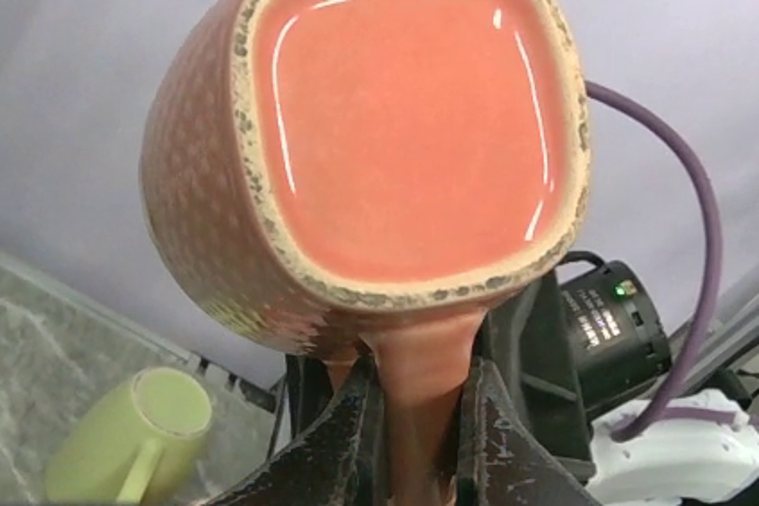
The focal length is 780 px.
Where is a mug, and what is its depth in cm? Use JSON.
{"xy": [122, 463], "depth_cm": 47.7}
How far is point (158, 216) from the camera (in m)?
0.123
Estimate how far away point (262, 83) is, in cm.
9.8
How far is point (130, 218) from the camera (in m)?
0.658
